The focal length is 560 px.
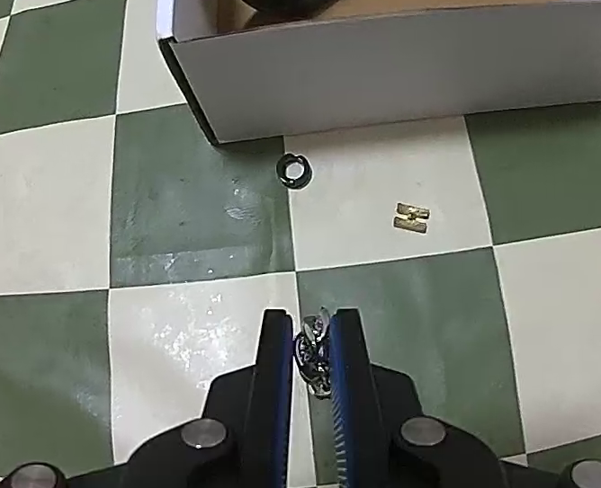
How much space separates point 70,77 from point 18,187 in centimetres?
6.0

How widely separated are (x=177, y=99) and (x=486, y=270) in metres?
0.15

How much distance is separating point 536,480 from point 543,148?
0.578 ft

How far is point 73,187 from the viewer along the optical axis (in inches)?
9.01

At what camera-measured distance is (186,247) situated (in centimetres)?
21.6

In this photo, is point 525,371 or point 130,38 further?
point 130,38

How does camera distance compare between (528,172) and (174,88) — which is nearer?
(528,172)

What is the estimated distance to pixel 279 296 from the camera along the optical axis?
0.21 metres

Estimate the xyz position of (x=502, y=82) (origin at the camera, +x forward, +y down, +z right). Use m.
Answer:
(0.198, -0.062, 0.079)

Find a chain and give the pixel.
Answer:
(313, 350)

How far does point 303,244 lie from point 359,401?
12.9cm

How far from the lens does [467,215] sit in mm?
209

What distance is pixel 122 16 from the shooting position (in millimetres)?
255

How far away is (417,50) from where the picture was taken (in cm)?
17.5

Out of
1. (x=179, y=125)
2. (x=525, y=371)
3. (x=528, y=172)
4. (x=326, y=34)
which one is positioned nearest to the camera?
(x=326, y=34)

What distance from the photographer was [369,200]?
0.21 m

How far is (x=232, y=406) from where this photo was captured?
88 millimetres

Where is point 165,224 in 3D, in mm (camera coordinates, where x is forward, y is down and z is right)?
(220, -7, -55)
